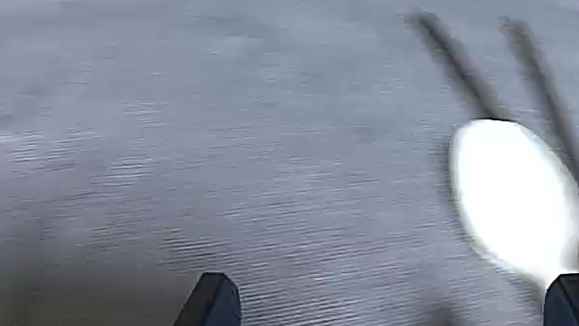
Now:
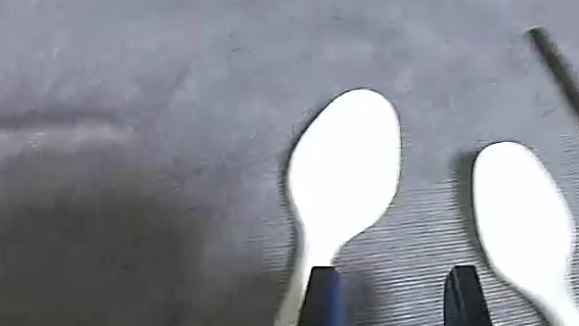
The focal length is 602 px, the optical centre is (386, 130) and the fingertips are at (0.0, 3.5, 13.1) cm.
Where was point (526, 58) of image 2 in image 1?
[414, 40]
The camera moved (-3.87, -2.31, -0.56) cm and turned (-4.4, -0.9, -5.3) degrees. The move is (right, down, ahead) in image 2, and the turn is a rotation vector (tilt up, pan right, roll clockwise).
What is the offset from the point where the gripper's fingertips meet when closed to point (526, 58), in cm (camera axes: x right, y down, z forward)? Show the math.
Match in image 1: (414, 40)
Lens distortion: small
Corrected for the turn = (414, 40) rotated by (4.4, 0.9, 5.3) degrees = (434, -4)
Shift in x = 434 - 526 = -92 px
Pixels from centre = 434 - 386 = 48 px
Depth = (focal length × move right - pixels from centre × move ahead) / shift = (602 × (-3.87) - 48 × (-0.56)) / (-92) = (-2329.74 - (-26.88)) / (-92) = -2302.86 / (-92) = 25.0 cm
Right of the camera ≈ 6.0 cm
Down from the camera ≈ -3.1 cm
Offset = (right, down, depth) - fingertips = (6.0, -3.1, 25.0) - (0.0, 3.5, 13.1) = (6.0, -6.6, 11.9) cm
Between the fingers? no
